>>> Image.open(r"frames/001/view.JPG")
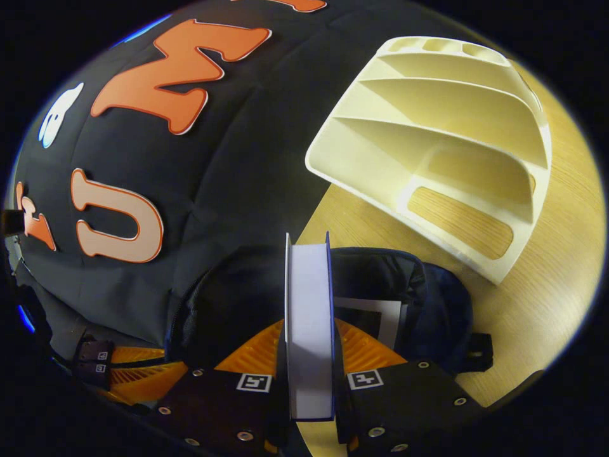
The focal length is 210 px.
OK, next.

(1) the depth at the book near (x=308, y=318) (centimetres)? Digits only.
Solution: 11.7
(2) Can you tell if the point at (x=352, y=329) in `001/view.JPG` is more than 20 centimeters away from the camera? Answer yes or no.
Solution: no
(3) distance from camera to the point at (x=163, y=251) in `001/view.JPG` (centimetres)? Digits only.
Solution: 40.7
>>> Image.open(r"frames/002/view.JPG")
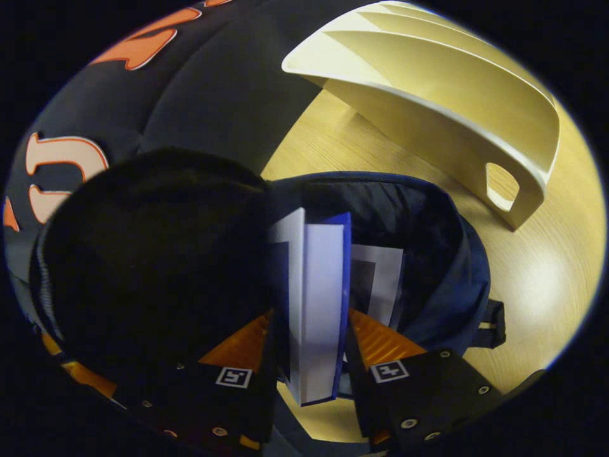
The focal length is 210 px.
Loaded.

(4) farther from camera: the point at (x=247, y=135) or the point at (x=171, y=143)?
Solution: point at (x=247, y=135)
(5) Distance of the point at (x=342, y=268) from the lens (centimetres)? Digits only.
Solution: 9.4
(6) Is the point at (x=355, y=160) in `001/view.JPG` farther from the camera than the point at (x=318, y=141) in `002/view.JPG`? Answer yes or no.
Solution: no
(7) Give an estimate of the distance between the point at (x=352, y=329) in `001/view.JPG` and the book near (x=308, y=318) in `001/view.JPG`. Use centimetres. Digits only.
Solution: 3.1
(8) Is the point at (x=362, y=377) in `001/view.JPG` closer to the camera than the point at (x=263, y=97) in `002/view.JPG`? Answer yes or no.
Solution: yes
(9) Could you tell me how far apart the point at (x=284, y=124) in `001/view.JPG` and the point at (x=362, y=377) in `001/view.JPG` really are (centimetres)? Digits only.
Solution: 46.0
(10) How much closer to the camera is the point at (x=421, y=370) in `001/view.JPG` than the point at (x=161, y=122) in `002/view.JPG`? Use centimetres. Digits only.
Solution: 19.5
